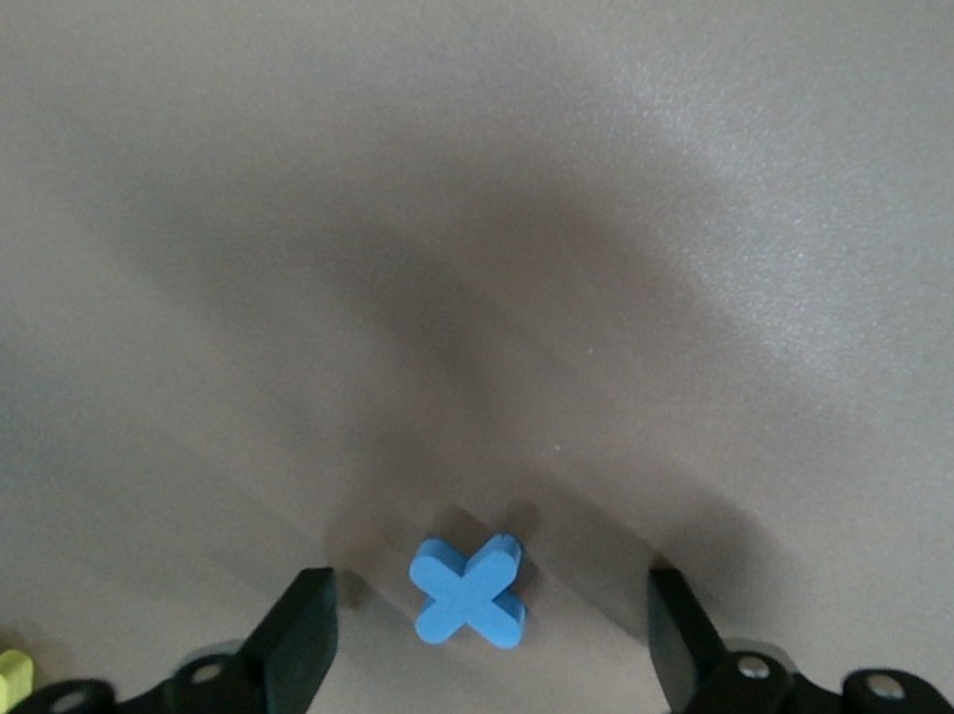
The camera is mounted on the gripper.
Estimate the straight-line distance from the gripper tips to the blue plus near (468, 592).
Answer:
The gap between the jaw tips and the blue plus near (468, 592) is about 24 millimeters.
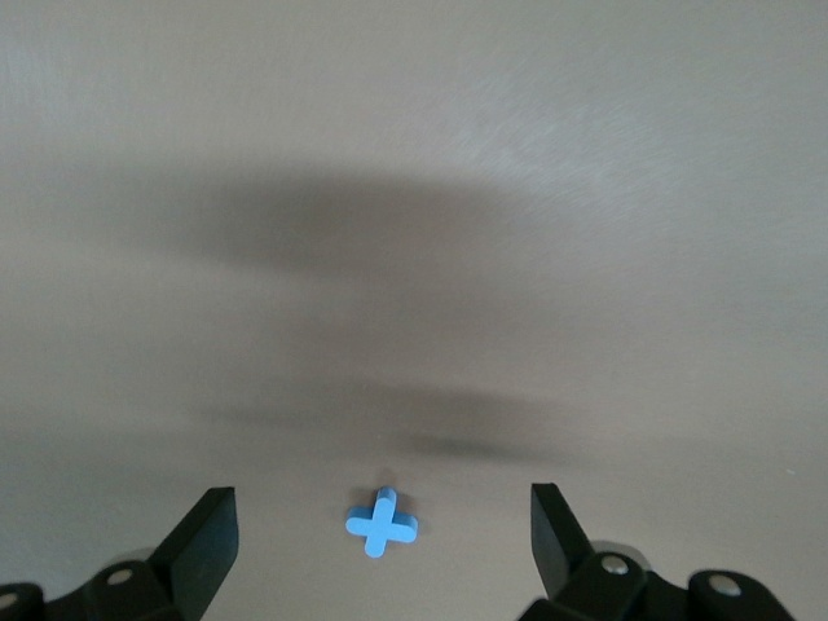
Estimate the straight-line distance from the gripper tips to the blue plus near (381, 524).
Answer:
The gap between the jaw tips and the blue plus near (381, 524) is about 54 millimeters.
